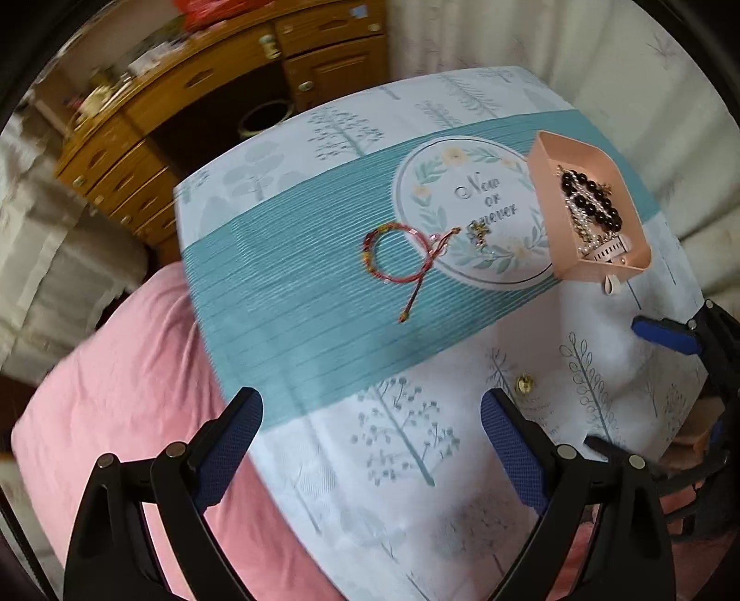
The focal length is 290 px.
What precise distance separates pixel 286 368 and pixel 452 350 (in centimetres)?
14.8

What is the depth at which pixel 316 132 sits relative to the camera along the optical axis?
31.3 cm

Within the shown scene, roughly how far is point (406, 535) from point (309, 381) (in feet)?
0.574

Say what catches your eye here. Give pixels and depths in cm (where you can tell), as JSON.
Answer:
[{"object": "small gold charm", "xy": [479, 231], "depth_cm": 26.3}, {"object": "red cord bracelet", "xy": [393, 252]}]

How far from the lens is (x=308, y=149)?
1.005 feet

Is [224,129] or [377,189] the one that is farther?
[224,129]

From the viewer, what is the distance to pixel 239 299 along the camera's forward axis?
0.267m

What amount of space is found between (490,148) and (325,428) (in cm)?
36.4

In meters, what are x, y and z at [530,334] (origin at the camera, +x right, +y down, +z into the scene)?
(0.151, 0.019, 0.236)

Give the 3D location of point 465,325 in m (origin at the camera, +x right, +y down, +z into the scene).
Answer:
(0.086, 0.010, 0.244)

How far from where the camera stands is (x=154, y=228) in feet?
2.940

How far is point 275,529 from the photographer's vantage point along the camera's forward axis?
34.5 centimetres

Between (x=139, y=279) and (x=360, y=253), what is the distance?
1.180 metres

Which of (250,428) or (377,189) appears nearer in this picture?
(250,428)

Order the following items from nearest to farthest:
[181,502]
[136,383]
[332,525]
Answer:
[181,502] < [332,525] < [136,383]

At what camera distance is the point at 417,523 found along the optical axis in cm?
20.6

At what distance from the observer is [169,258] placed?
3.333 ft

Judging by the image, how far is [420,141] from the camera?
296 mm
